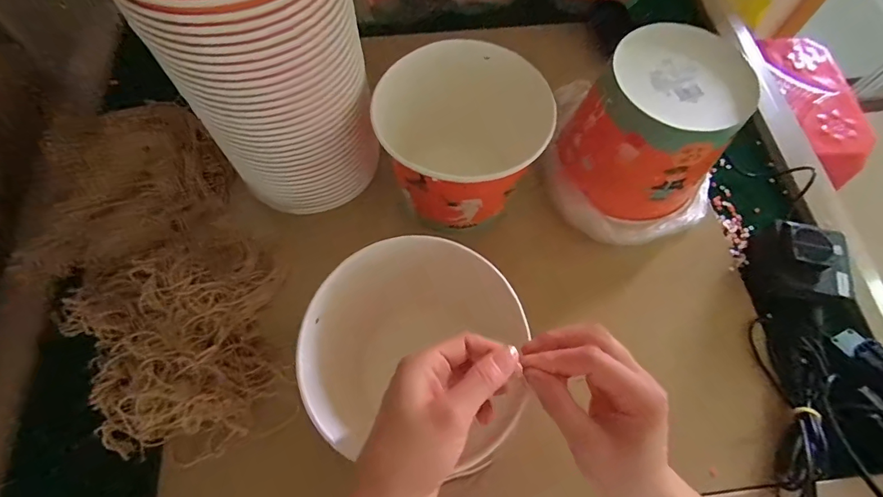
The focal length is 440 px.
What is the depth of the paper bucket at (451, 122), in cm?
44.9
